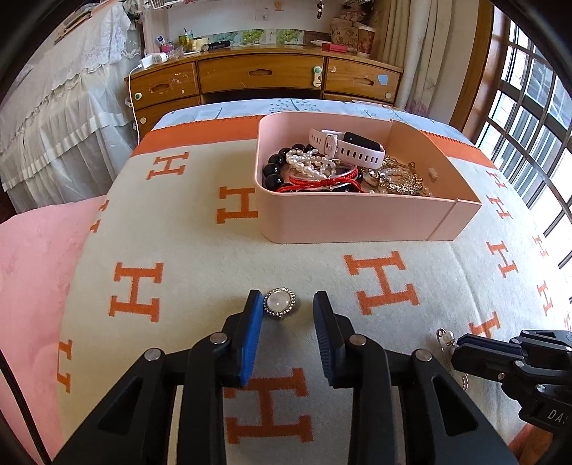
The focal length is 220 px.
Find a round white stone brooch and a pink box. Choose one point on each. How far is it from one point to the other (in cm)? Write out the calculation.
Round white stone brooch: pixel (281, 299), depth ≈ 12.9 cm
Pink box: pixel (289, 217), depth ≈ 13.1 cm
Difference across the image ≈ 4.9 cm
Depth difference = 13.1 − 12.9 = 0.2 cm
Distance = √(difference across the image² + depth difference²) = √(4.9² + 0.2²) = 4.9 cm
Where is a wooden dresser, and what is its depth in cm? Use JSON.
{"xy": [257, 71], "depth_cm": 65.1}
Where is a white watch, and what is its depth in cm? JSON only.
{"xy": [330, 142], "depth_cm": 16.2}
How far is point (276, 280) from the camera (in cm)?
13.7
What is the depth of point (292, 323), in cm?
12.1
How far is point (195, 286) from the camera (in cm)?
13.2
